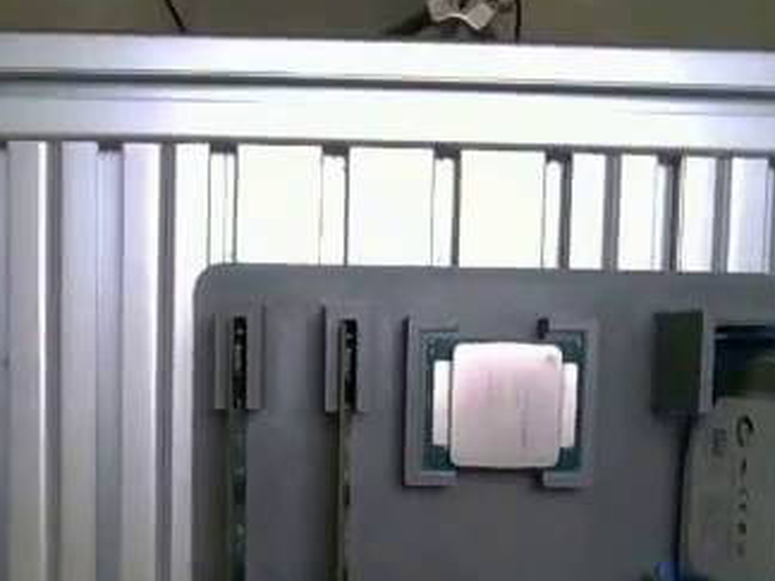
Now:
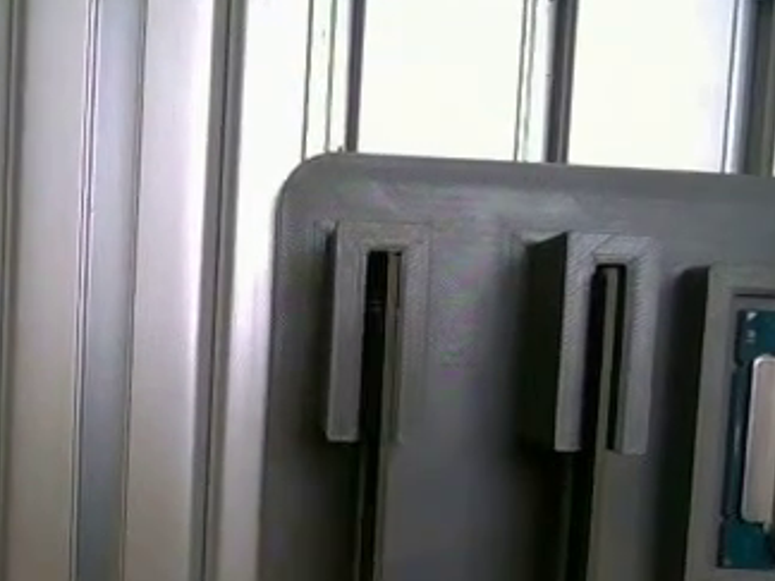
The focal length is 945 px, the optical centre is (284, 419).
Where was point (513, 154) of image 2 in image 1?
[316, 259]
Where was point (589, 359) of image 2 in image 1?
[340, 366]
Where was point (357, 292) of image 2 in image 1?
[226, 338]
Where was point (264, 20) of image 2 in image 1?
[183, 194]
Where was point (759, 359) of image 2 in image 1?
[436, 363]
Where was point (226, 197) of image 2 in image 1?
[167, 286]
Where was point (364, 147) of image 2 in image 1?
[238, 258]
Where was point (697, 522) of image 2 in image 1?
[410, 446]
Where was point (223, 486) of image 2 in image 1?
[171, 438]
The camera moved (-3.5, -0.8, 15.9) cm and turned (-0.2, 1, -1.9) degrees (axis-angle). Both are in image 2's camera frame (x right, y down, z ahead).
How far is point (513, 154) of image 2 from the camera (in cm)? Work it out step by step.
Match in image 1: (316, 259)
Lens distortion: small
Corrected for the turn = (316, 259) rotated by (0.2, -1, 1.9) degrees = (305, 257)
Parallax in x = 305 − 513 = -208 px
Pixels from centre = 305 − 284 = 21 px
Depth = (focal length × move right − pixels from centre × move ahead) / parallax = (945 × (-3.5) − 21 × 15.9) / (-208) = (-3307.5 − 333.9) / (-208) = -3641.4 / (-208) = 17.5 cm
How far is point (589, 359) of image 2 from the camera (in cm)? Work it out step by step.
Match in image 1: (340, 366)
Lens distortion: small
Corrected for the turn = (340, 366) rotated by (0.2, -1, 1.9) degrees = (325, 364)
Parallax in x = 325 − 589 = -264 px
Pixels from centre = 325 − 284 = 41 px
Depth = (focal length × move right − pixels from centre × move ahead) / parallax = (945 × (-3.5) − 41 × 15.9) / (-264) = (-3307.5 − 651.9) / (-264) = -3959.4 / (-264) = 15.0 cm
